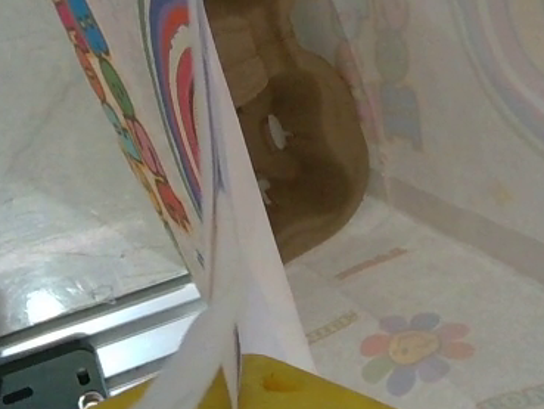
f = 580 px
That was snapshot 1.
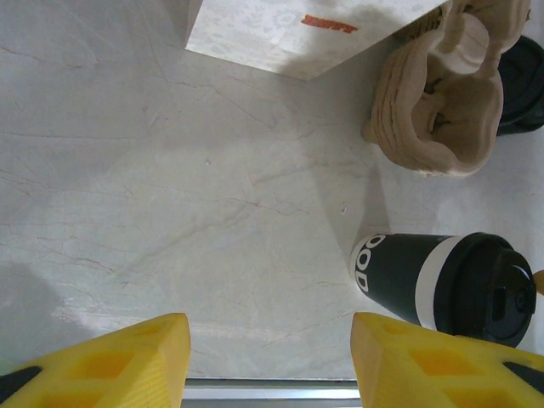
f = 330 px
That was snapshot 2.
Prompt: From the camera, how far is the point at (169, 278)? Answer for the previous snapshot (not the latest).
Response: 333 mm

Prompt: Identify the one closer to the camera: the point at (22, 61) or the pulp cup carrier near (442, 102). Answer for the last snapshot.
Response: The point at (22, 61)

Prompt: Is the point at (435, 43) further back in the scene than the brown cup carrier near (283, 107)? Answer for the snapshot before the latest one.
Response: No

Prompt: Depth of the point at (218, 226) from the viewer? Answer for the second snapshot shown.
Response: 274 mm

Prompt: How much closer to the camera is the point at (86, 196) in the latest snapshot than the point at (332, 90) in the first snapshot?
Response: 59 mm

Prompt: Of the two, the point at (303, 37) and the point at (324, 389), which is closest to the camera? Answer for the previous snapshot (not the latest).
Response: The point at (324, 389)

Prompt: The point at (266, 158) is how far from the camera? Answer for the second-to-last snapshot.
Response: 312 mm

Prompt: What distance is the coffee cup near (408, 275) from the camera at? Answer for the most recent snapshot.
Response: 245 mm

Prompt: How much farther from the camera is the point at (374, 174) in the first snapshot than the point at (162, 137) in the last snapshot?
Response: 55 mm

